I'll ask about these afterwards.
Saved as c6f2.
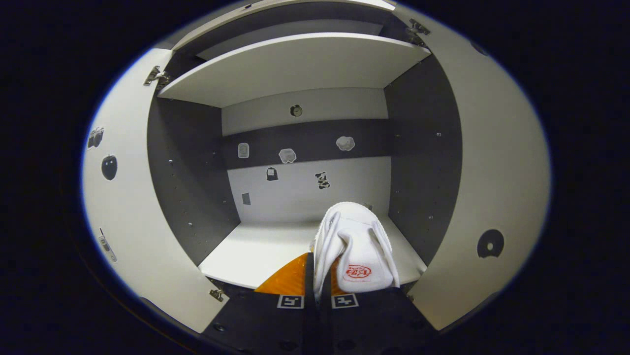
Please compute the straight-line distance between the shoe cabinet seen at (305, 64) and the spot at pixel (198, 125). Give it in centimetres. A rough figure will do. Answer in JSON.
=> {"answer_cm": 31}
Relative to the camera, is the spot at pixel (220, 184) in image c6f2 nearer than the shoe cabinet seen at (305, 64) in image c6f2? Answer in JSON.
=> {"answer": false}
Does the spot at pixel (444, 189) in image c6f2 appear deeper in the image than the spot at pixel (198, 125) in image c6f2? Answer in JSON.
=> {"answer": false}
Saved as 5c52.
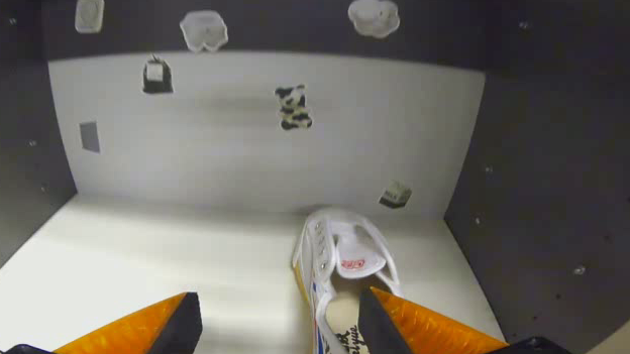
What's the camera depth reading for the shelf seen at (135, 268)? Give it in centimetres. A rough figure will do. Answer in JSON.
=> {"answer_cm": 27}
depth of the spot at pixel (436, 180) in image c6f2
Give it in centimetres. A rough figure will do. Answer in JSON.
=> {"answer_cm": 21}
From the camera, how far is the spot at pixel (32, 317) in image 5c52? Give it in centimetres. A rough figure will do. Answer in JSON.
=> {"answer_cm": 18}
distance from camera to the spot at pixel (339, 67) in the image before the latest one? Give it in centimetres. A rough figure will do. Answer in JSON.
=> {"answer_cm": 24}
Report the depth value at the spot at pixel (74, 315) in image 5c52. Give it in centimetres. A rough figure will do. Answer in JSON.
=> {"answer_cm": 20}
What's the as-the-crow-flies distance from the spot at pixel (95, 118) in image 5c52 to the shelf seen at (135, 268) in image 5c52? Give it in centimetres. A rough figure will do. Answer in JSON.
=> {"answer_cm": 20}
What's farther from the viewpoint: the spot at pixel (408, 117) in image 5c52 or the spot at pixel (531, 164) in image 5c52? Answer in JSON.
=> {"answer": "spot at pixel (408, 117) in image 5c52"}
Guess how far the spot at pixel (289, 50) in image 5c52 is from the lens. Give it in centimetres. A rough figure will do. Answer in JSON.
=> {"answer_cm": 29}
